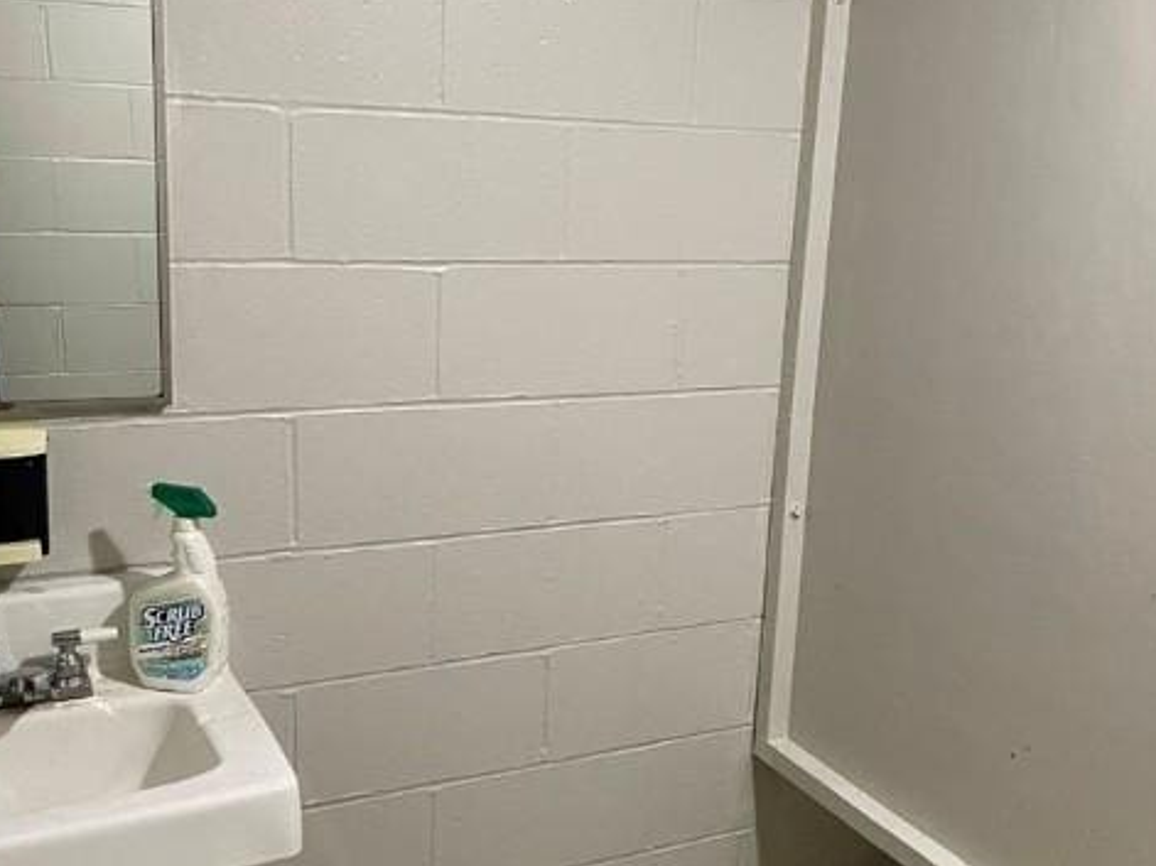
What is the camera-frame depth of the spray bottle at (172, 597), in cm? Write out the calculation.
Edge pixels: (177, 483), (176, 691)
Physical span parallel to the image plane ≈ 24.8 cm
Apparent span = √((177 − 176)² + (691 − 483)²) = 208 px
Focal length ≈ 1340 px
Distance = focal length × physical span / apparent span = 1340 × 24.8 / 208 = 159.8 cm
